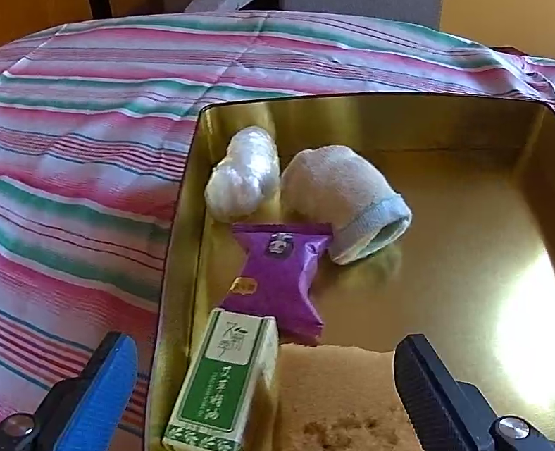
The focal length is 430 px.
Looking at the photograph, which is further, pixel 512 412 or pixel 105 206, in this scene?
pixel 105 206

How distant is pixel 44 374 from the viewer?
0.679 ft

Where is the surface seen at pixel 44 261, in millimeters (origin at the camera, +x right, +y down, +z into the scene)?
(-159, 25, 265)

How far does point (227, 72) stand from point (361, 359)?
0.341 meters

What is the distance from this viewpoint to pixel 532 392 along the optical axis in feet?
0.634

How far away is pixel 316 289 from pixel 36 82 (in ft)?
1.420

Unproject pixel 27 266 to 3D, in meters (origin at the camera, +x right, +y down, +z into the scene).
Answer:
(-0.172, 0.029, 0.262)

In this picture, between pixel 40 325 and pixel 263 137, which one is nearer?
pixel 40 325

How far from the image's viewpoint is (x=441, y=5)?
0.822 meters

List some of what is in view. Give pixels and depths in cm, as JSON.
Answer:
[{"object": "tan sponge", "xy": [341, 416], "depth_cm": 15.8}, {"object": "green box", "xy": [222, 391], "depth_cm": 17.2}, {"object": "purple snack packet", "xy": [279, 275], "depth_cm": 21.7}, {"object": "rolled white sock", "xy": [341, 199], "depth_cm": 24.2}]

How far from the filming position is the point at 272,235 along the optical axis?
0.767ft

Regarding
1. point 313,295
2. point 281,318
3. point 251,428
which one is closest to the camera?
point 251,428

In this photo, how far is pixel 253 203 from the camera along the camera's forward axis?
26.3 centimetres

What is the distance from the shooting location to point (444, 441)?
7.8cm

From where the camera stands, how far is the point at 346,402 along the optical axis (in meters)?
0.162

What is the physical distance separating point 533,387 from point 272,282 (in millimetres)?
157

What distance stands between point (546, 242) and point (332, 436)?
210 millimetres

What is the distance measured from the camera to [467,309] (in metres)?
0.232
